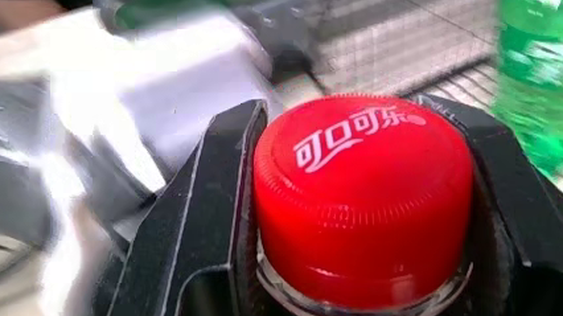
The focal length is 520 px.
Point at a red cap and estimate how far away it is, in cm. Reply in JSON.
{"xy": [362, 188], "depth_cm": 6.3}
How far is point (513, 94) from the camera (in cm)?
27.4
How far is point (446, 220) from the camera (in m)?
0.06
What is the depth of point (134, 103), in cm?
11.1
